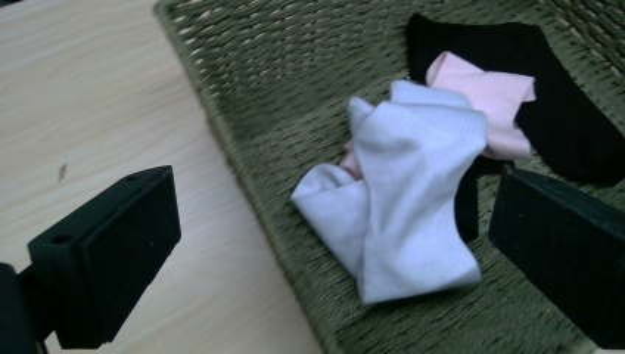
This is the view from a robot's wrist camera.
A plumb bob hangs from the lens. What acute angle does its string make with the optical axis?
21 degrees.
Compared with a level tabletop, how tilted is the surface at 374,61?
1 degree.
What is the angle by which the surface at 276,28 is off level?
88 degrees.
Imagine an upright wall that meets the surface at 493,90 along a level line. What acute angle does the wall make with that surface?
80 degrees.
